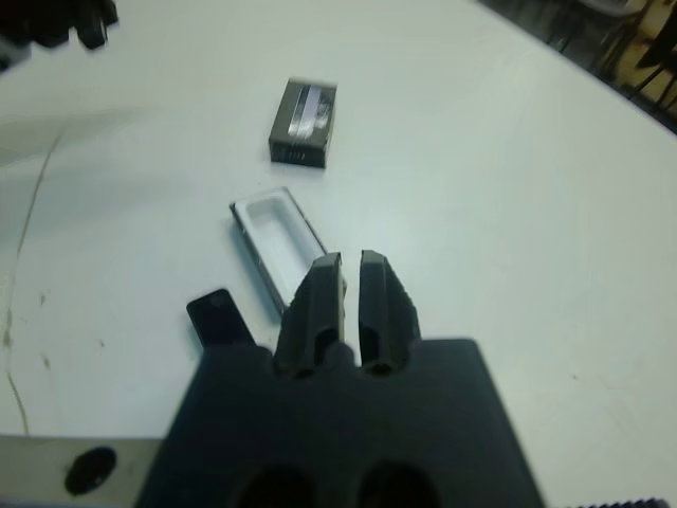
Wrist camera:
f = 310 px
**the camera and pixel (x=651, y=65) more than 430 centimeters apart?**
No.

